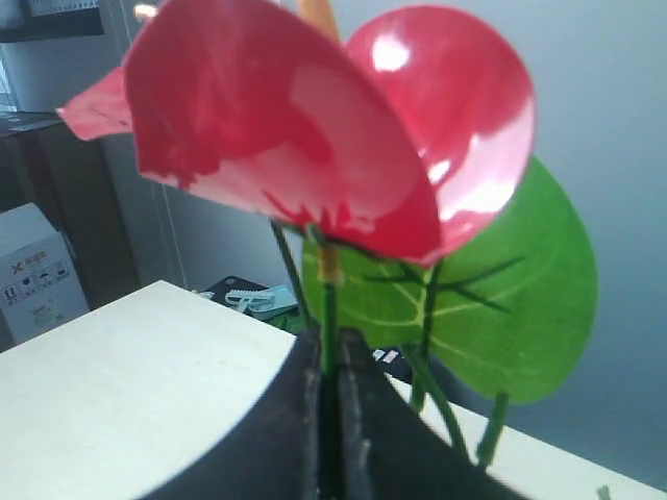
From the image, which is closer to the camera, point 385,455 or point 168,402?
point 385,455

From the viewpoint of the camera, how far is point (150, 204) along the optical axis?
149.9cm

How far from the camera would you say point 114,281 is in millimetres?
1648

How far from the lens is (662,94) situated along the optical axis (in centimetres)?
53.9

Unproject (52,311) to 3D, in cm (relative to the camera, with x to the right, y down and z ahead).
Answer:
(-78.6, 23.3, 145.8)

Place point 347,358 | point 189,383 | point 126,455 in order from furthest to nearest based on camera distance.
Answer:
point 189,383, point 126,455, point 347,358

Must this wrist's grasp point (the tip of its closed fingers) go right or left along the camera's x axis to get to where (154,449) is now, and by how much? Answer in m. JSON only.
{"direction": "left", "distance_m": 0.181}

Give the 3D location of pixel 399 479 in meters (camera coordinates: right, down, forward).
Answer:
(0.008, 0.030, 0.063)

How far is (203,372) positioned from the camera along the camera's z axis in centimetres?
64.6

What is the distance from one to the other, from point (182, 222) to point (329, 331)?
135.1 cm

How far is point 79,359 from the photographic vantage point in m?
0.69

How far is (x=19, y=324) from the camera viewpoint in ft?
4.54

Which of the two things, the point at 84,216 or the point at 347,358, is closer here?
the point at 347,358

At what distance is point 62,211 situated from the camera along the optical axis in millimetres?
1486

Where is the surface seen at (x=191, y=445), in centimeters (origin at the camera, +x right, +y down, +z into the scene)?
(-14.5, 22.3, 53.3)

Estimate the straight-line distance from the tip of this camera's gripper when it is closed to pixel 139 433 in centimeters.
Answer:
51.5

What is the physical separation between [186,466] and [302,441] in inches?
19.71

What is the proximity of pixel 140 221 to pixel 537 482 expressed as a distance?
1.37 m

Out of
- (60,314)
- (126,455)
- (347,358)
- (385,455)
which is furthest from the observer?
(60,314)

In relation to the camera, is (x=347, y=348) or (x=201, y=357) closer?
(x=347, y=348)

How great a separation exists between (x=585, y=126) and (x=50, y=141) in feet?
4.58

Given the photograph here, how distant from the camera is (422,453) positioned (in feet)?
0.23

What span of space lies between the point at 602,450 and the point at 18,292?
138.0 cm

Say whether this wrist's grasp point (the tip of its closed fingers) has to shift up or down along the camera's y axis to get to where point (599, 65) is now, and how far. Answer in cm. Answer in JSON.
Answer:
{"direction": "up", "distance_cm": 21.3}

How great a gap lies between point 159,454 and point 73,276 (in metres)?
1.14

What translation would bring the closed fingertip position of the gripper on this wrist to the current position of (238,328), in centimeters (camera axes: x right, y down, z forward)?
(-13.4, 11.0, 61.3)

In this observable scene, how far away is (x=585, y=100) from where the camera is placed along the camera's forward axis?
1.955 ft
